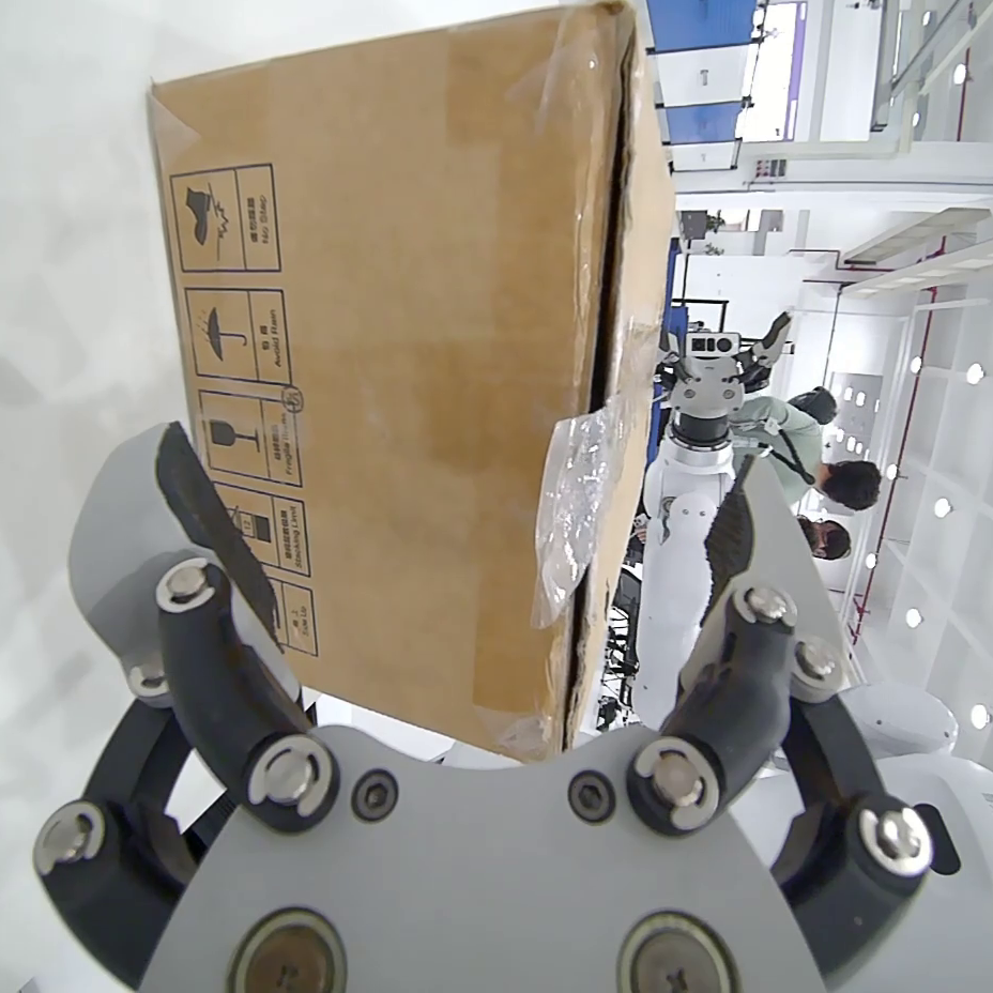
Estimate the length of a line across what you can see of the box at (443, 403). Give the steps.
Physical size ≈ 23.7 cm
Edge pixels: (395, 38), (489, 748)
Apparent size = √((489 − 395)² + (748 − 38)²) = 716 px
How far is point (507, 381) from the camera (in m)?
0.15
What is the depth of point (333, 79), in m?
0.15
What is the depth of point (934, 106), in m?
4.46
